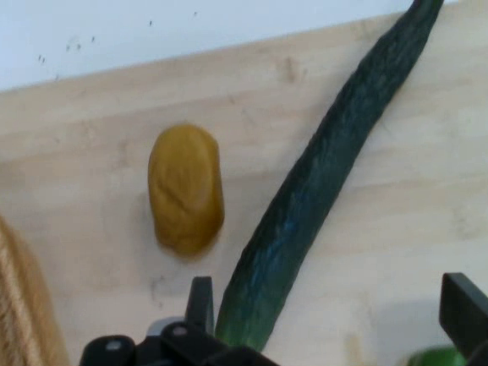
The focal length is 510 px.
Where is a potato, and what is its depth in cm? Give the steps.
Position in the image: (184, 190)
Edge pixels: (178, 125), (192, 257)
Size in the image = √((192 − 178)² + (257 − 125)²) = 133 px
Real size ≈ 9.2 cm
Depth = focal length × real size / size in the image = 510 × 9.2 / 133 = 35.3 cm
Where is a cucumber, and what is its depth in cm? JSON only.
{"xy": [317, 181], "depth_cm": 33.9}
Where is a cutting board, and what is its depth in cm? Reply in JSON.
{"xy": [431, 245], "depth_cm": 35.4}
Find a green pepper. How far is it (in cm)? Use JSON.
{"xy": [431, 361], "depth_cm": 28.4}
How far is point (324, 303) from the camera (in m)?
0.35
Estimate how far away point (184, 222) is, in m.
0.33
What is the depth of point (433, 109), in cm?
38.7
